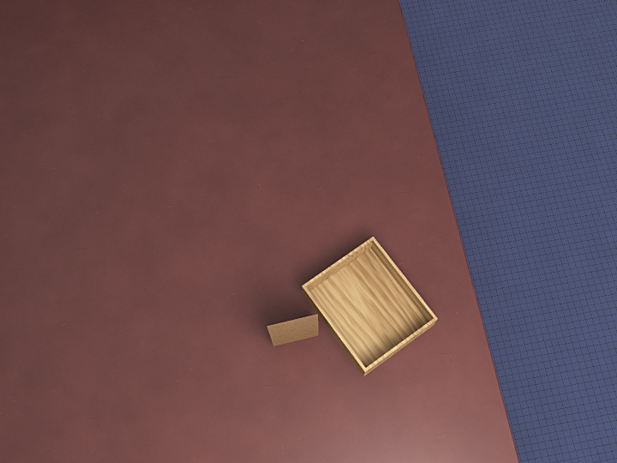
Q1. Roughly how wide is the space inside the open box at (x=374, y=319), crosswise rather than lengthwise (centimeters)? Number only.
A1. 9.8

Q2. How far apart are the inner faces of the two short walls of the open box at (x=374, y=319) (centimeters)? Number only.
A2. 11.7

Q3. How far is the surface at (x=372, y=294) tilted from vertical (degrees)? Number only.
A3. 90

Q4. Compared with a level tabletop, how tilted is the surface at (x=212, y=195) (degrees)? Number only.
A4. 0

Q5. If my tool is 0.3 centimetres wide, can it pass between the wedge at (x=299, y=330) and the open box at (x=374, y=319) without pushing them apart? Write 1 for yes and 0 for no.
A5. 1

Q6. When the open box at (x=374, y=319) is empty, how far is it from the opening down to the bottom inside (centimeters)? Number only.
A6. 3.4

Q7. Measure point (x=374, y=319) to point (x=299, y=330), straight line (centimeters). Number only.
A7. 10.5

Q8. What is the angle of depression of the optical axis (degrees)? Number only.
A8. 71

